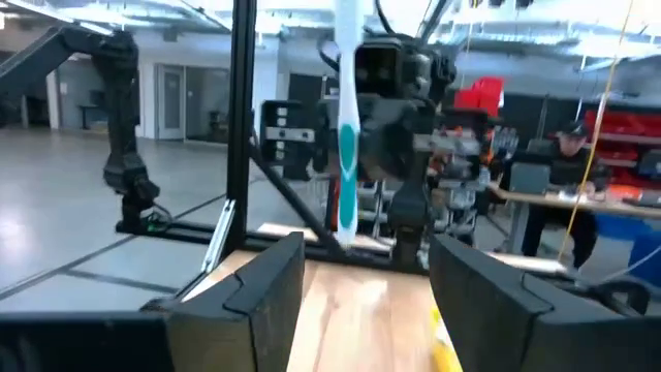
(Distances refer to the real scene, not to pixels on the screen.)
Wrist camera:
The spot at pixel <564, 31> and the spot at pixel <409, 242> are 4.53 m apart.
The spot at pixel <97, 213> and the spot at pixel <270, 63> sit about 2.60 m from each other.
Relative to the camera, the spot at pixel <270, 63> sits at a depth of 4.29 m.
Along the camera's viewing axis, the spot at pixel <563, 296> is 0.06 m out.
